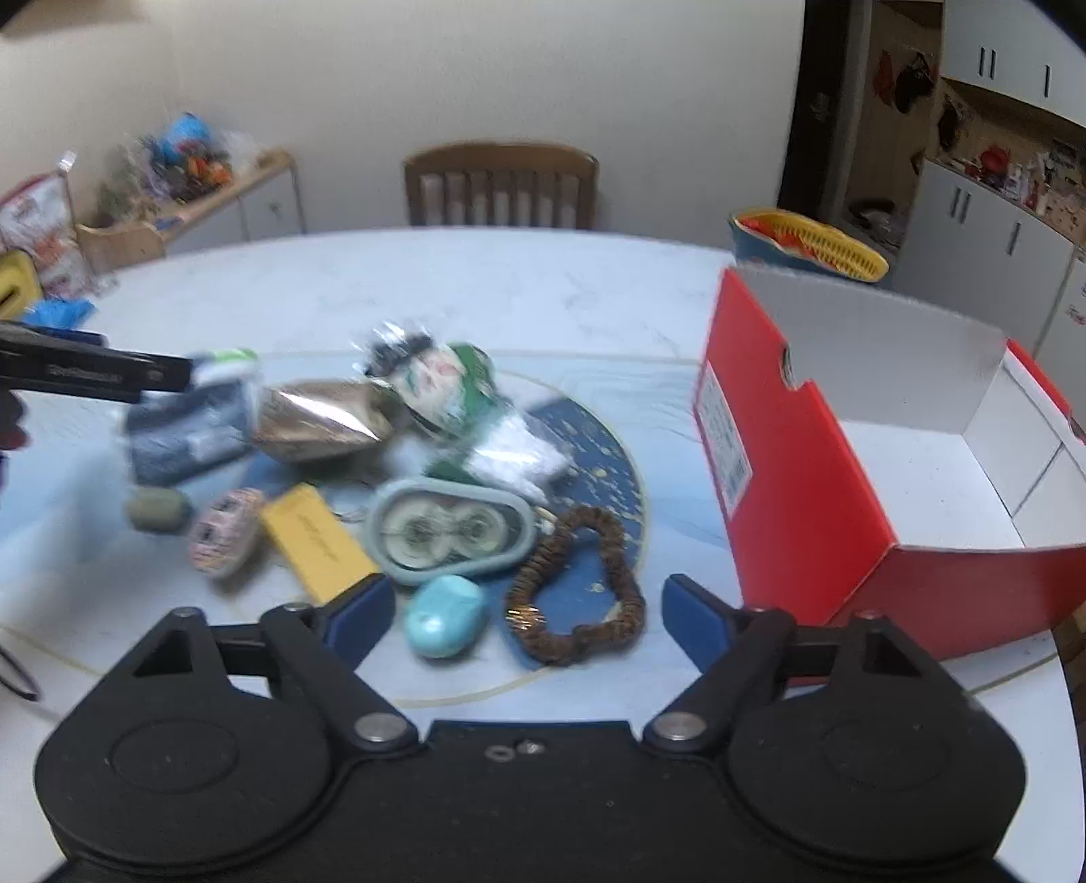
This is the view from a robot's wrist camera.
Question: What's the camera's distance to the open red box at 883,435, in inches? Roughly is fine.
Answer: 13in, roughly.

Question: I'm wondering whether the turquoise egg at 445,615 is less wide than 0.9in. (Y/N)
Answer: N.

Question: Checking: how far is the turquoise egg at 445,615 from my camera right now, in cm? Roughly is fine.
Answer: The turquoise egg at 445,615 sits about 20cm away.

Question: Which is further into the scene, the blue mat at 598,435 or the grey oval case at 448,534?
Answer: The blue mat is further.

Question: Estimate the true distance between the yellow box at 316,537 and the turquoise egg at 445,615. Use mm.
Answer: That's roughly 70mm.

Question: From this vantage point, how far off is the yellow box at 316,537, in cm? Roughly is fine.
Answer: The yellow box at 316,537 sits about 22cm away.

